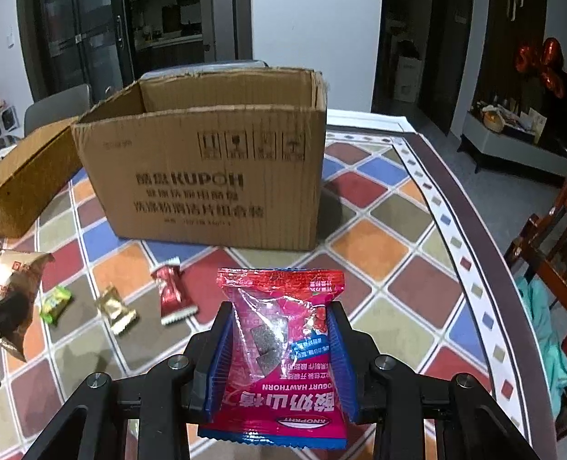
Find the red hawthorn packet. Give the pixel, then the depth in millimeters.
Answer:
[280,353], 97 millimeters

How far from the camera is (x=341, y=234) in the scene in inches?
12.14

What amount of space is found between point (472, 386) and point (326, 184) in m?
0.341

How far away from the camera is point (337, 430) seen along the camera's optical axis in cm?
7.5

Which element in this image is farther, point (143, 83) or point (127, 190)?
point (143, 83)

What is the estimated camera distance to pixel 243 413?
8.2 centimetres

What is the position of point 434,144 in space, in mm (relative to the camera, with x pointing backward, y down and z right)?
(-2183, -768, 1353)

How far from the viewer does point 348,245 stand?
0.297 metres

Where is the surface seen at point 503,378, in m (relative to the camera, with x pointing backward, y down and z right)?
(-0.171, 0.134, 0.200)

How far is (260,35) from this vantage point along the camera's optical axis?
108.6 centimetres

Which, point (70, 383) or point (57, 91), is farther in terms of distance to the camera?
point (57, 91)

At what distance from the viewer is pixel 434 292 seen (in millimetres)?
248

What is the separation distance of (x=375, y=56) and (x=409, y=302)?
1299 millimetres

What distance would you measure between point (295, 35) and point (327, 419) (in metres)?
1.391

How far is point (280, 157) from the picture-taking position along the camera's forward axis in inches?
8.26

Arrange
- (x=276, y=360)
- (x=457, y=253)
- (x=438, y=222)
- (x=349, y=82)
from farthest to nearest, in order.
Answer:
(x=349, y=82) → (x=438, y=222) → (x=457, y=253) → (x=276, y=360)

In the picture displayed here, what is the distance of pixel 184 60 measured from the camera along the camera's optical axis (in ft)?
9.189

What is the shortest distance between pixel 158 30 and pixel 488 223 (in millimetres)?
4161
